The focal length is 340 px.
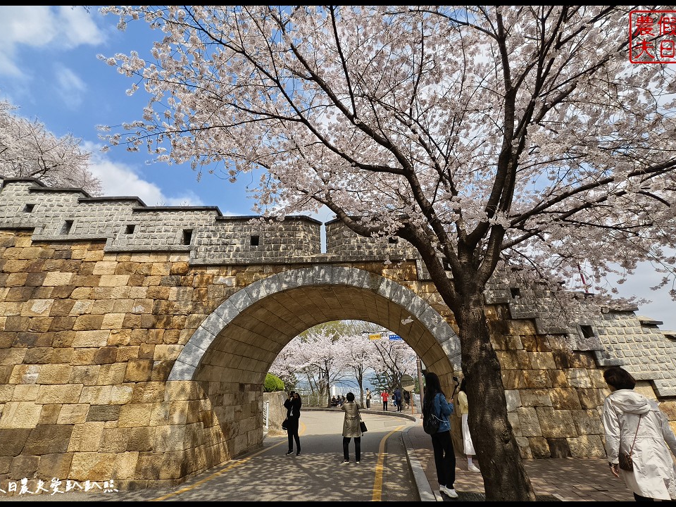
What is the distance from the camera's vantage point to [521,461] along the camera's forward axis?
4.16 meters

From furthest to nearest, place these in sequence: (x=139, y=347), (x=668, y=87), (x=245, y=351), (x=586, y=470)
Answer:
(x=245, y=351)
(x=139, y=347)
(x=586, y=470)
(x=668, y=87)

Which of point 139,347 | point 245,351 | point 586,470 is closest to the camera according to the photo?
point 586,470

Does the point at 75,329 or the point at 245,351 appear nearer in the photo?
the point at 75,329

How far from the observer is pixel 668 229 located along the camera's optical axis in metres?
6.02

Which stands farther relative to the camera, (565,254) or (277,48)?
(565,254)

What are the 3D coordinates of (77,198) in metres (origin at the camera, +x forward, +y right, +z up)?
(8.50, -6.49, 1.38)

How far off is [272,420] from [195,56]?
1461cm

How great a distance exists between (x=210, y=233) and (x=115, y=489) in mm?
5277

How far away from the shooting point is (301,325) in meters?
10.6

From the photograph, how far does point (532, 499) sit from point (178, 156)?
7316mm

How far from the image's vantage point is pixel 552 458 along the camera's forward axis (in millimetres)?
6541

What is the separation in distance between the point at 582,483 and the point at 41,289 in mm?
10769

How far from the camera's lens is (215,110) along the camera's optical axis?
5.57 meters

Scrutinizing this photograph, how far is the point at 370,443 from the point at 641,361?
7184mm

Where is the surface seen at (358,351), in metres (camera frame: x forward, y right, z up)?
(31.56, 1.89, -8.98)

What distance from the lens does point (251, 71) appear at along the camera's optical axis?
5.40m

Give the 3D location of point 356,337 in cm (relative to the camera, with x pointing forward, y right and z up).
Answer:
(3195, 171, -779)

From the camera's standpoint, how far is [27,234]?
8102mm

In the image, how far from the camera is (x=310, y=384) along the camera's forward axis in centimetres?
3793

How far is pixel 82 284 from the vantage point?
7616 mm

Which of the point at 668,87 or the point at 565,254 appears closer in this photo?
the point at 668,87

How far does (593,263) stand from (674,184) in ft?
7.96
